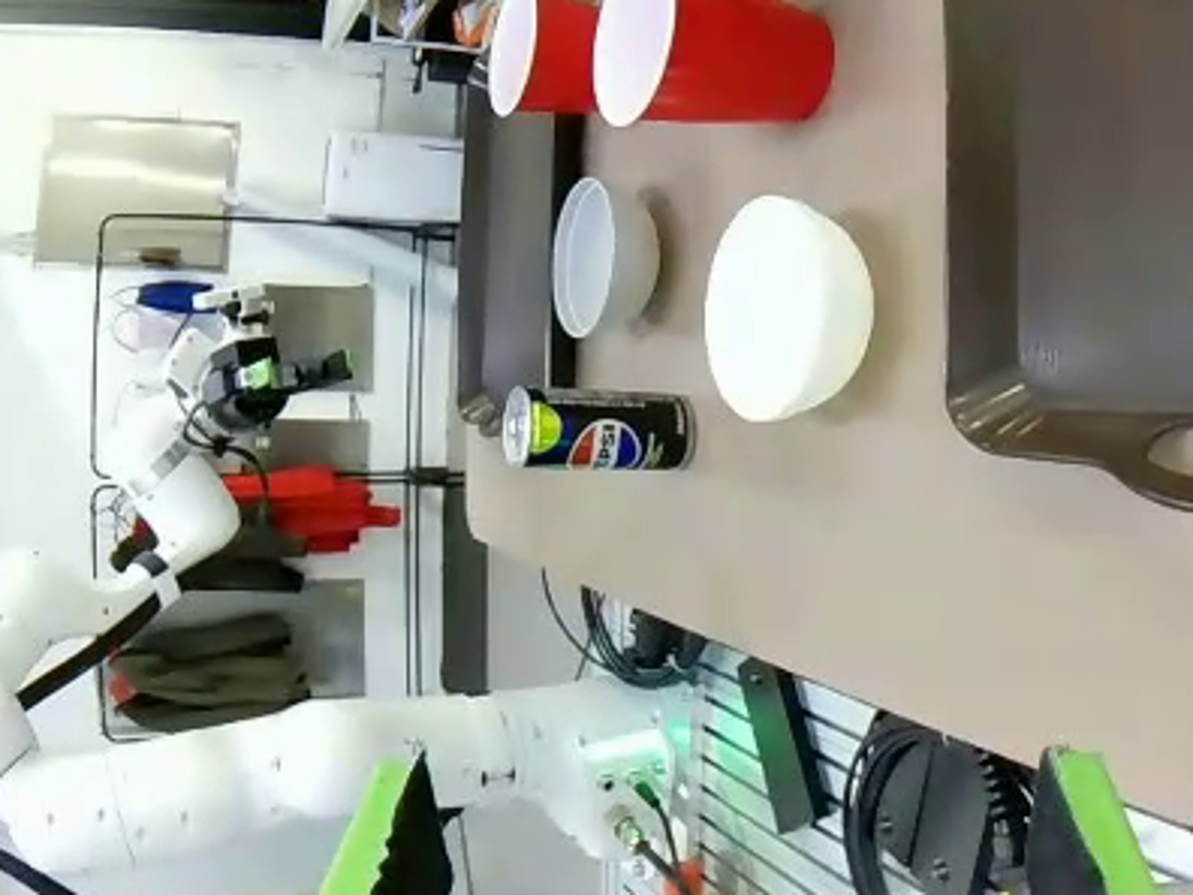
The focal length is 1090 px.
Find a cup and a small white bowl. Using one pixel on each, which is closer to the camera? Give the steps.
Cup: at (694, 46), depth ≈ 51.2 cm
Small white bowl: at (607, 236), depth ≈ 71.9 cm
Depths: 51.2 < 71.9
Closer: cup
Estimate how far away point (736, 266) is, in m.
0.569
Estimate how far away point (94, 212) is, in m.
3.456
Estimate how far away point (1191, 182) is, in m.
0.363
